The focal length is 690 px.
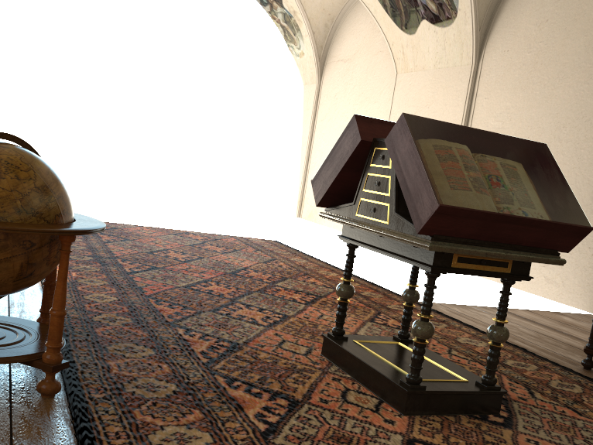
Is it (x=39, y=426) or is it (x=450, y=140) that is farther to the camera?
(x=450, y=140)

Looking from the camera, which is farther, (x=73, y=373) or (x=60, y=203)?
(x=73, y=373)

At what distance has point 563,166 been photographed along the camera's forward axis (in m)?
11.5

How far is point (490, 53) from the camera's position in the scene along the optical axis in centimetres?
1369

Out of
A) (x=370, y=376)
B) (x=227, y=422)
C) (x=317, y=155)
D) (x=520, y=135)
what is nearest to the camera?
(x=227, y=422)

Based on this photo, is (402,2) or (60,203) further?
(402,2)

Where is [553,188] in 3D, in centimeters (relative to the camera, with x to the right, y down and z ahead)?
(175, -23, 460)

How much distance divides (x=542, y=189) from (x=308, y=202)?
54.4 feet

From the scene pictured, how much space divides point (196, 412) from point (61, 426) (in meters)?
0.74

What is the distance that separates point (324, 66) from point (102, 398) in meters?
18.2

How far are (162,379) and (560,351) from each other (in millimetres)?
4701

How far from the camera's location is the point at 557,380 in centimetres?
592

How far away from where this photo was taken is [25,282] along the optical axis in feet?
13.1

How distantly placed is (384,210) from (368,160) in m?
0.47

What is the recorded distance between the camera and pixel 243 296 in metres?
7.58

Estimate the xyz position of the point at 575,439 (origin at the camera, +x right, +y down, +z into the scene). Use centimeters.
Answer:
(186, 144, 444)

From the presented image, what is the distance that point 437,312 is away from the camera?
8.42 m

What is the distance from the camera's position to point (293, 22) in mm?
20948

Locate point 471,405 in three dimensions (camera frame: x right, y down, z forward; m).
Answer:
(1.20, 1.26, 4.62)

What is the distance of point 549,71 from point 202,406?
10.2 metres

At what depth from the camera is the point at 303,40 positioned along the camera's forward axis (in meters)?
21.1

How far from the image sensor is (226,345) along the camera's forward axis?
5.48m

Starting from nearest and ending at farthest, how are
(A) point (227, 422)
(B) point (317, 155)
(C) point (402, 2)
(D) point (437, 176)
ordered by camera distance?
(A) point (227, 422) → (D) point (437, 176) → (C) point (402, 2) → (B) point (317, 155)
